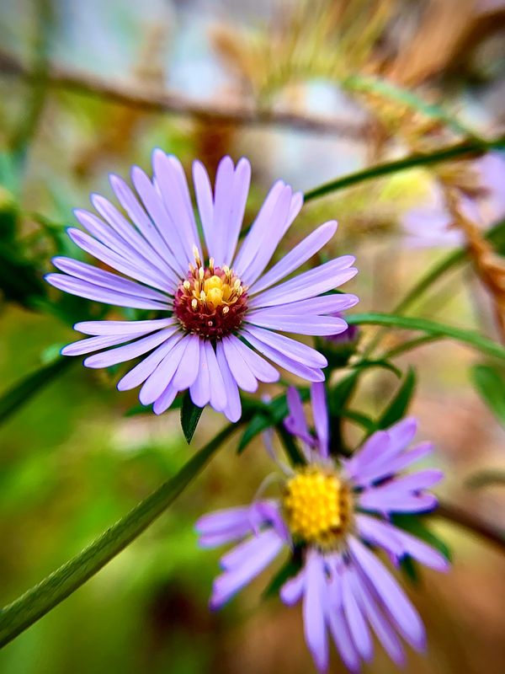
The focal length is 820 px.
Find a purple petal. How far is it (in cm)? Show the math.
Pixel: (102, 293)
Opposite edges: (45, 279), (168, 308)
Span in the image = √((168 − 45)² + (308 − 279)²) = 126 px
Real span ≈ 1.1 cm
Depth = focal length × real span ÷ span in the image = 820 × 1.1 ÷ 126 = 7.2 cm
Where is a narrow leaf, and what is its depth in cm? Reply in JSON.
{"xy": [399, 402], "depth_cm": 8.8}
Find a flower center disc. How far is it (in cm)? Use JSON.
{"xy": [210, 301], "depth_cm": 7.4}
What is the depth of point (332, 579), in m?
0.083
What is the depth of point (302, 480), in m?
0.090
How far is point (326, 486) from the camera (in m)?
0.090
